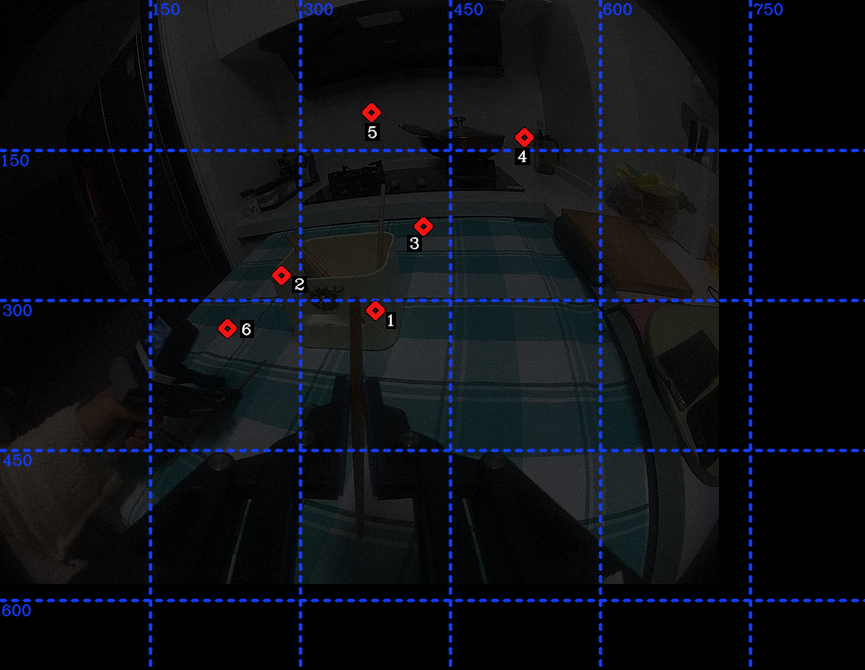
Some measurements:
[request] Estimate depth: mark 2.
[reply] ~389 millimetres
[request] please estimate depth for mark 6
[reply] ~514 millimetres
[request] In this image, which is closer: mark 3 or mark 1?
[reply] mark 1
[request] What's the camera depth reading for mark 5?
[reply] ~1029 millimetres
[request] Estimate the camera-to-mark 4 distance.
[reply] ~882 millimetres
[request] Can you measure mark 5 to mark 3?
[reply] ~777 millimetres
